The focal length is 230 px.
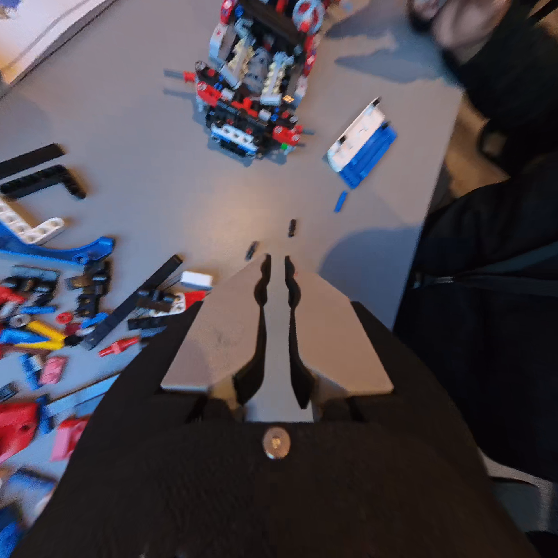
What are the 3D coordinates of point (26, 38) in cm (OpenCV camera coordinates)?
(-17.4, -16.5, 16.1)

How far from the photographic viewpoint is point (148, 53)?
0.628 feet

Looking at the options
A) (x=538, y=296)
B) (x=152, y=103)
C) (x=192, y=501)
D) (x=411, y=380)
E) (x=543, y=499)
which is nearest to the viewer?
(x=192, y=501)

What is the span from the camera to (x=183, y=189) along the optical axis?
0.20 metres

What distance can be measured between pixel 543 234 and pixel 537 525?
1.377 feet

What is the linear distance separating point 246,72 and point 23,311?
0.23 m

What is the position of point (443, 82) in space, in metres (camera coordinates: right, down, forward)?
(0.219, -0.261, 0.312)

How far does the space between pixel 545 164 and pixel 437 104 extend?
143 mm

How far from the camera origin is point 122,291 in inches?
6.92

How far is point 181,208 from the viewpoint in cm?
19.4

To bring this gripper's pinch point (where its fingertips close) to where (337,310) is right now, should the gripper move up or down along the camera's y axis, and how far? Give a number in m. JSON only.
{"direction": "down", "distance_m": 0.027}

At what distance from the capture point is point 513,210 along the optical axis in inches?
10.18

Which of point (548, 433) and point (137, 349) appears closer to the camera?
point (137, 349)

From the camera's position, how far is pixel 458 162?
4.409 feet

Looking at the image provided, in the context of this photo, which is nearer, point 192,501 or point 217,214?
point 192,501

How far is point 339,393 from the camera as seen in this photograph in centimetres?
6.4

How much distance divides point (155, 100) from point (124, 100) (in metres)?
0.02

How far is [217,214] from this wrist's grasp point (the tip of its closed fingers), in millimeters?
85

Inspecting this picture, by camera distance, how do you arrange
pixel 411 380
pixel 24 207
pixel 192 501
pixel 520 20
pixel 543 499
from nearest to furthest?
pixel 192 501 < pixel 411 380 < pixel 24 207 < pixel 520 20 < pixel 543 499

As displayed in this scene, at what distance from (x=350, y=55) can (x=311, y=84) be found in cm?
7.1

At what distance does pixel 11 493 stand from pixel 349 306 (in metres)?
0.23

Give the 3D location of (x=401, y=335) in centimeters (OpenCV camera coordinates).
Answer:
(17.2, 7.9, 32.8)

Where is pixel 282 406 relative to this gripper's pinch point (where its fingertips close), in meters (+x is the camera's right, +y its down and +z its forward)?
(0.003, 0.130, 0.060)

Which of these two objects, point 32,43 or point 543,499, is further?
point 543,499

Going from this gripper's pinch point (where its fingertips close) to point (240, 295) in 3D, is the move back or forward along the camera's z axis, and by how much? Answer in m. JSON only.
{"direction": "back", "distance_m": 0.054}

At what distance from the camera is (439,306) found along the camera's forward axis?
0.29 metres

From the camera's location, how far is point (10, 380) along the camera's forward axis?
15.0 centimetres
